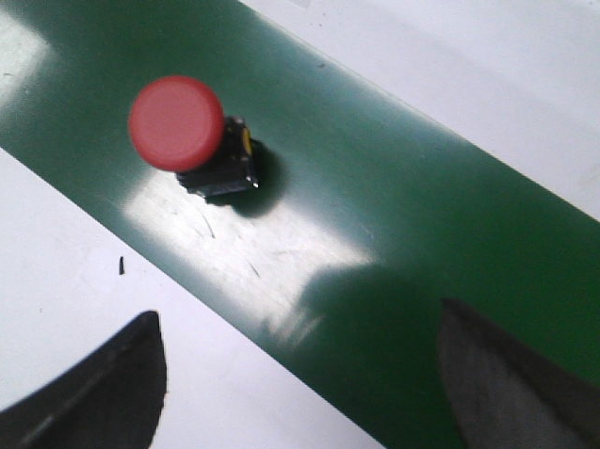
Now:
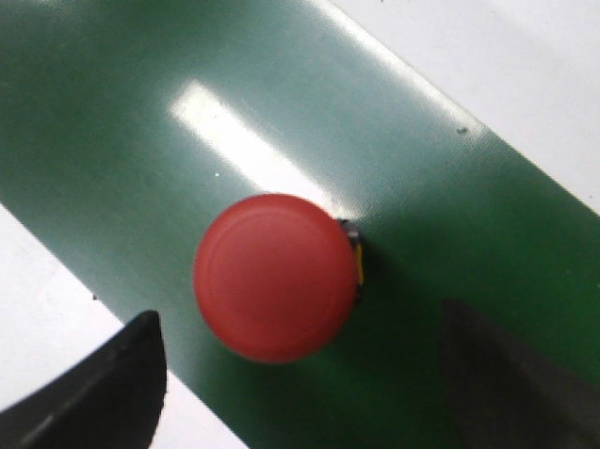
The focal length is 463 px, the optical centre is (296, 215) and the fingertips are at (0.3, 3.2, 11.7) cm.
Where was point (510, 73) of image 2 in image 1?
[420, 67]
